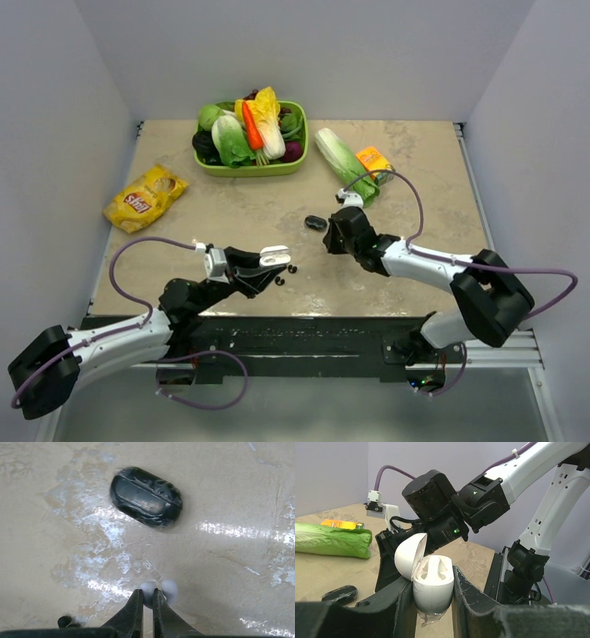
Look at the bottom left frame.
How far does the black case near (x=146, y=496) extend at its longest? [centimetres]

6.4 centimetres

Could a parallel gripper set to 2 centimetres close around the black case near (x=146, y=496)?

nope

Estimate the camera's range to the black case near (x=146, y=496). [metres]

0.163 metres

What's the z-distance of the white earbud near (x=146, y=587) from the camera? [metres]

0.144 metres

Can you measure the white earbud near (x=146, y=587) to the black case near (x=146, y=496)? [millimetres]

73 millimetres

